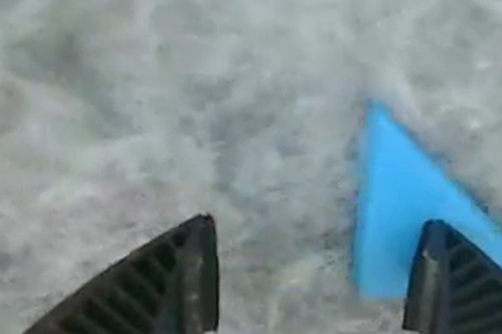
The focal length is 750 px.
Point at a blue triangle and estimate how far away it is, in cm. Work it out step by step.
Position in the image: (408, 190)
Edge pixels: (361, 294), (467, 191)
Apparent size = √((467 − 361)² + (294 − 191)²) = 148 px
Physical size ≈ 2.8 cm
Distance from the camera = focal length × physical size / apparent size = 750 × 2.8 / 148 = 14.2 cm
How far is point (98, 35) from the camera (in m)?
0.113
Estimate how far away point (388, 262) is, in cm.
13.6
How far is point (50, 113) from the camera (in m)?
0.118
